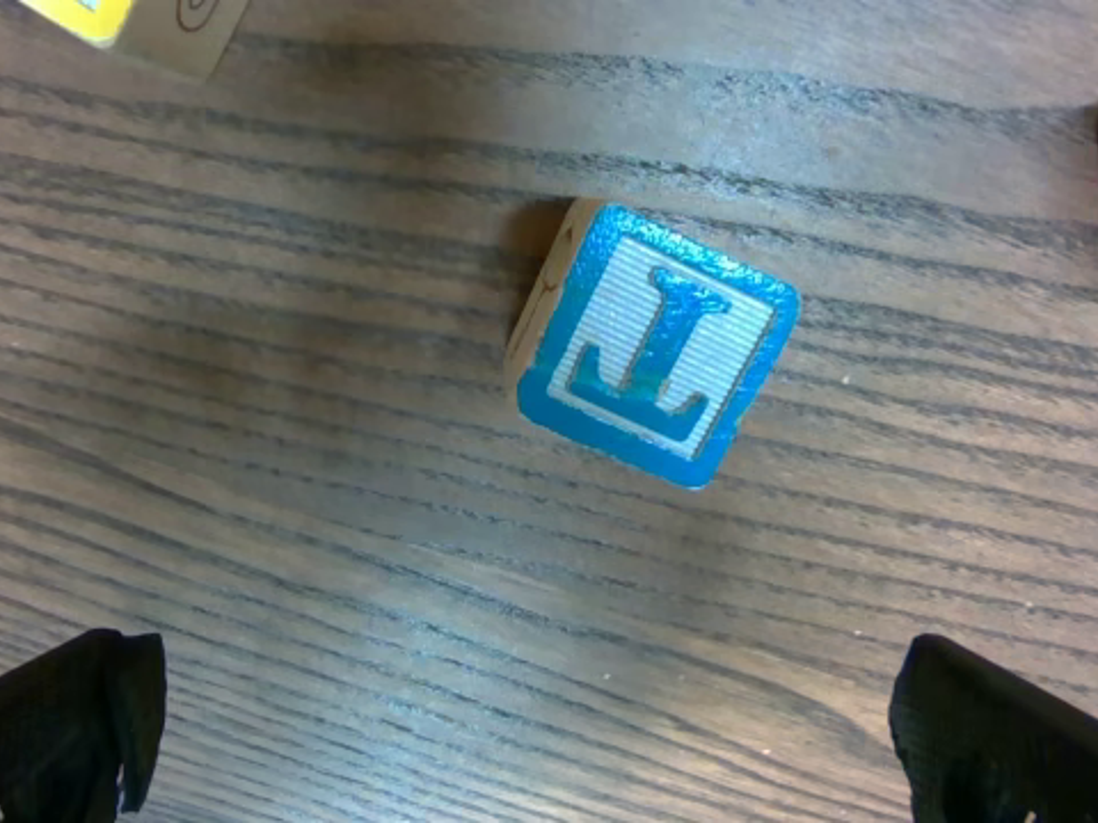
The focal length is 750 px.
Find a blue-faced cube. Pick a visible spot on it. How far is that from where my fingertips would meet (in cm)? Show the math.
Where the fingertips would meet: pixel (493, 676), depth: about 9.5 cm
Blue-faced cube: pixel (653, 328), depth: about 9.5 cm
Forward = object depth - fingertip depth = 9.5 - 9.5 = 0.0 cm
Right of the fingertips: about 2.0 cm
Down from the fingertips: about -4.5 cm
Distance = sqrt(forward^2 + right^2 + down^2) = sqrt(0.0^2 + 2.0^2 + (-4.5)^2) = 4.9 cm
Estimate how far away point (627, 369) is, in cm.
9.6
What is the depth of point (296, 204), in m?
0.119
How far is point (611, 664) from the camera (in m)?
0.143
